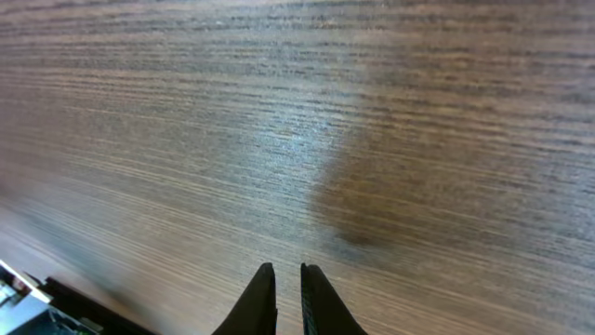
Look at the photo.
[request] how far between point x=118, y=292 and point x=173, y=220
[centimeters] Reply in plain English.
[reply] I get 22.7 centimeters.
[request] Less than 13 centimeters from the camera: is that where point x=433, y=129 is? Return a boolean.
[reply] true
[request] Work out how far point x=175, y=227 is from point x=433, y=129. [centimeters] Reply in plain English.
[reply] Best guess: 13.1 centimeters.
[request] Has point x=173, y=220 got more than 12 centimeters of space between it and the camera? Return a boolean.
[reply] true
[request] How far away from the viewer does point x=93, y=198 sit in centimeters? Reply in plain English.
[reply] It's about 17.7 centimeters away.
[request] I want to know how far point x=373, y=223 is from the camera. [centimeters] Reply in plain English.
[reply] It's 9.0 centimeters away.
